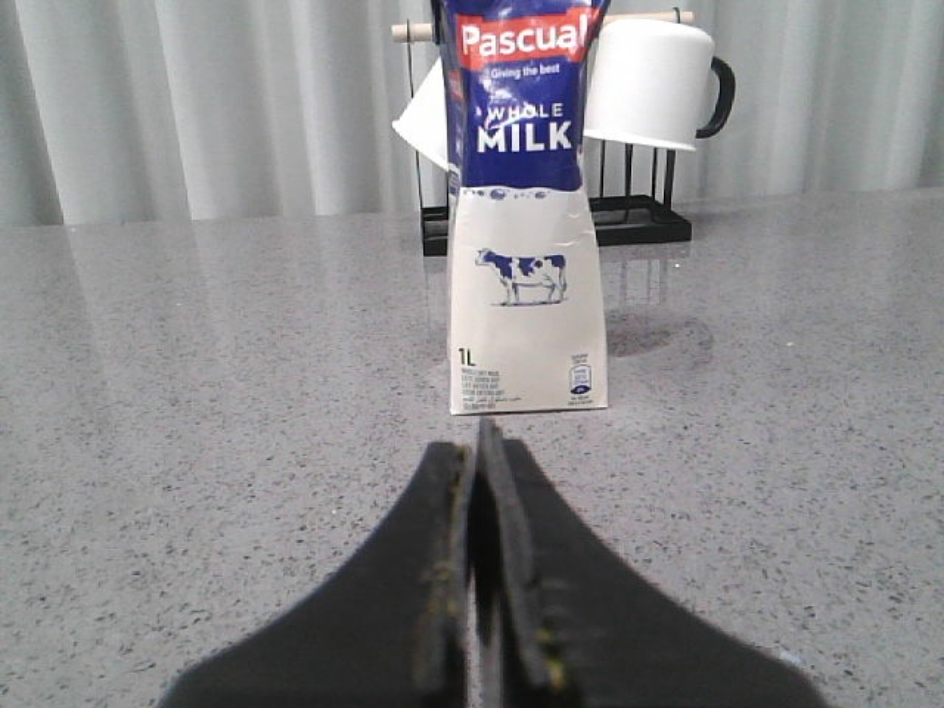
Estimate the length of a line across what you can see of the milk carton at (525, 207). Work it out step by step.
Actual size ≈ 5.7 cm
Edges: (452, 207), (589, 207)
Apparent size = 589 - 452 = 137 px
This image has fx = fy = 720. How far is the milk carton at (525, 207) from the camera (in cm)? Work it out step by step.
Depth = focal length × actual size / apparent size = 720 × 5.7 / 137 = 30.0 cm
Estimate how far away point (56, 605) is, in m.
0.235
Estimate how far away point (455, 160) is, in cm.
31.2
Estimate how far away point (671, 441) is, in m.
0.313
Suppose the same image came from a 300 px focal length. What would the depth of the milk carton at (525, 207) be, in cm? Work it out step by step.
Depth = focal length × actual size / apparent size = 300 × 5.7 / 137 = 12.5 cm
